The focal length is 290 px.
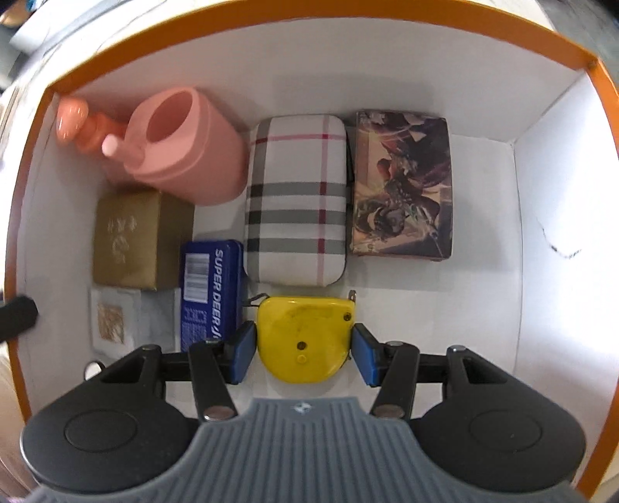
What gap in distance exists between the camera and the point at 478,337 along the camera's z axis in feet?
0.536

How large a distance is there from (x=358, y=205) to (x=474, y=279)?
0.091 meters

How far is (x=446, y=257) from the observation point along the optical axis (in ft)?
0.486

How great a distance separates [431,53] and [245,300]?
0.181m

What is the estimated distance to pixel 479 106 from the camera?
14.0 cm

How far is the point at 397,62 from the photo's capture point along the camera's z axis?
12.1 centimetres

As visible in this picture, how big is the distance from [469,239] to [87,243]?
24.7 cm

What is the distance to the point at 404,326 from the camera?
0.171 m

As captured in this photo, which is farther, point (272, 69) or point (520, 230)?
point (520, 230)

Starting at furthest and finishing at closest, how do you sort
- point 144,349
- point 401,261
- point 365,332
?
point 401,261, point 365,332, point 144,349

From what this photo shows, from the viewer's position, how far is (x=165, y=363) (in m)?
0.083

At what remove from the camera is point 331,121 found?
0.165 meters

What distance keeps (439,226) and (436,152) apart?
45 millimetres

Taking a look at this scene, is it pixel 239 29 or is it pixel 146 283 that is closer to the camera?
pixel 239 29

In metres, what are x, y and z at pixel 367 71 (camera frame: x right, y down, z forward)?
(0.033, -0.102, 0.130)

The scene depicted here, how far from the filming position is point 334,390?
16.6 cm

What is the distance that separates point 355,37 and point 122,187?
166 millimetres

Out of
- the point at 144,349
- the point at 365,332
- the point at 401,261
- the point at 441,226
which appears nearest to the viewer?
the point at 144,349

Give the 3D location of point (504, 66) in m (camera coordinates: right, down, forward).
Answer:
(0.107, -0.104, 0.101)

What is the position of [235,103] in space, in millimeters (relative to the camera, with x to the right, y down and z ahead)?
(-44, -98, 158)

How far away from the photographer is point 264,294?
0.590 feet

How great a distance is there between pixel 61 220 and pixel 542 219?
0.930 feet

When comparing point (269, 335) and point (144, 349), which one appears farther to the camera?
point (269, 335)
